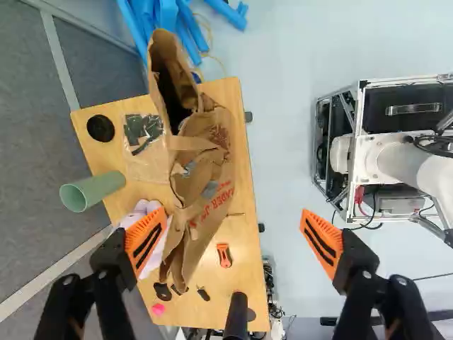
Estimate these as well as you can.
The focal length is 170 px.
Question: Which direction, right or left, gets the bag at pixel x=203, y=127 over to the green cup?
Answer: left

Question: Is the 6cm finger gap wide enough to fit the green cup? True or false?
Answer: false

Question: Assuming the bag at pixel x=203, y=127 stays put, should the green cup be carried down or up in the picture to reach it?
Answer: up

